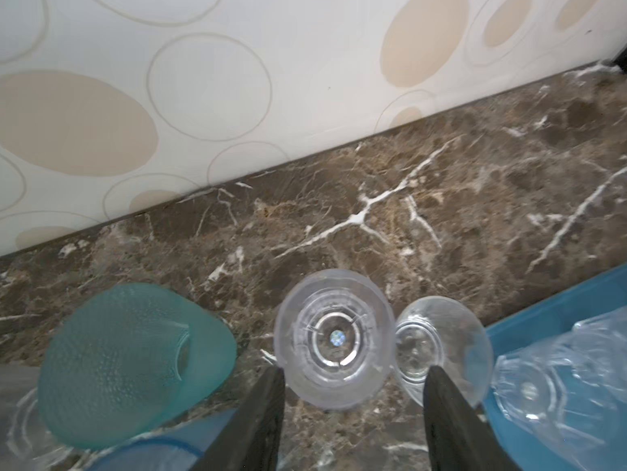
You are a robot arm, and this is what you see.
Operator question: is the teal tumbler near (x=146, y=378) on the right of the gripper?
1) Yes
2) No
2
How much more forward travel do the fingers need to be level with the teal tumbler near (x=146, y=378)?
1) 4 centimetres
2) 8 centimetres
1
